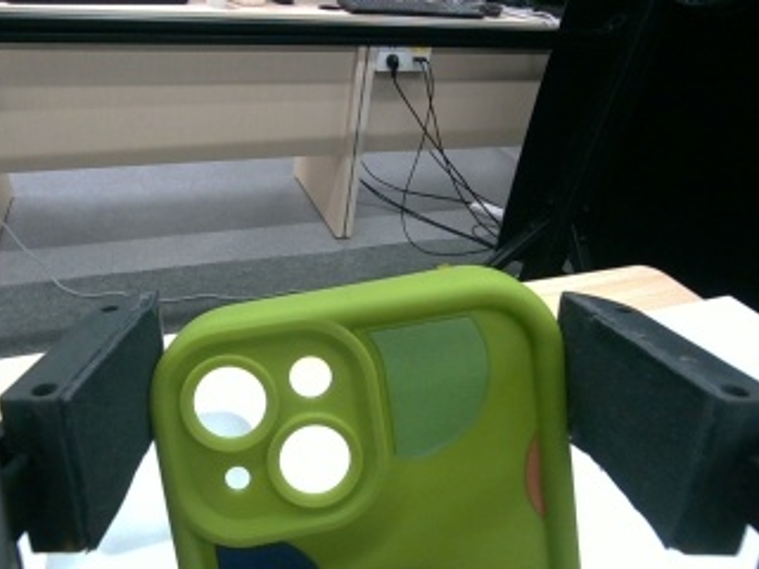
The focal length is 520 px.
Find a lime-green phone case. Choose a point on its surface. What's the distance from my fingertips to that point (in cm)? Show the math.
Where the fingertips would meet: at (358, 319), depth ≈ 11.4 cm
Lime-green phone case: at (359, 408), depth ≈ 8.8 cm
Forward = object depth − fingertip depth = 8.8 − 11.4 = -2.6 cm
Right of the fingertips ≈ -0.2 cm
Down from the fingertips ≈ 1.4 cm
Straight-line distance = √(forward² + right² + down²) = √((-2.6)² + (-0.2)² + 1.4²) = 3.0 cm
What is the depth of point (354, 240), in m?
1.874
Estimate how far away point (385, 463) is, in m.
0.088
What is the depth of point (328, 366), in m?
0.088
